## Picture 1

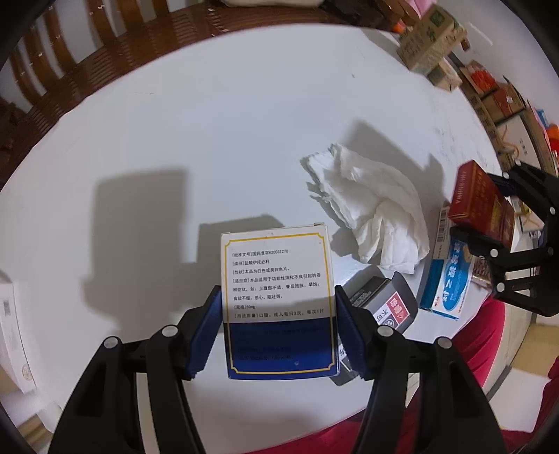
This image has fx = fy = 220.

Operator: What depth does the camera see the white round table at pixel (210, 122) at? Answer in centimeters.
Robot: Roughly 16.9 cm.
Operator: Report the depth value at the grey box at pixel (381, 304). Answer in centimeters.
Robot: It's 14.4 cm away.
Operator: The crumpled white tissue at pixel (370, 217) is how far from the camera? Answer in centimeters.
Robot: Looks like 16.4 cm.
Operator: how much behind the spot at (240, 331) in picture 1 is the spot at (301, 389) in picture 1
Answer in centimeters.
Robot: By about 5.7 cm.
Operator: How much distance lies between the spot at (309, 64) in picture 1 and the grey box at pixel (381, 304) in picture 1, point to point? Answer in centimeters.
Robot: Just about 25.8 cm.
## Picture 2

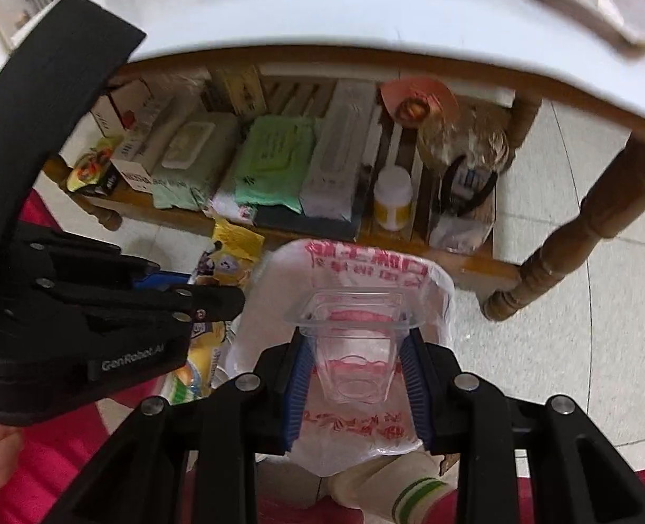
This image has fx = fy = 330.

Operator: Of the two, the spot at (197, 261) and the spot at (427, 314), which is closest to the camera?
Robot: I'd say the spot at (427, 314).
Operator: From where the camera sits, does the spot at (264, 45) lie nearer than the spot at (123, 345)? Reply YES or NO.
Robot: NO
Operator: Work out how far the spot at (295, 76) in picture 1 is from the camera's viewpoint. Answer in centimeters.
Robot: Somewhere near 18.4 cm.
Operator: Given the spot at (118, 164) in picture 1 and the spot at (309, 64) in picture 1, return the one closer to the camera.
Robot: The spot at (118, 164) in picture 1 is closest.
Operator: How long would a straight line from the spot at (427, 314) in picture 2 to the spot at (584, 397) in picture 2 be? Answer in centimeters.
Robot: It's about 42.0 cm.
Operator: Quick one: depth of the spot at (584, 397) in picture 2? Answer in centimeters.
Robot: Close to 42.6 cm.
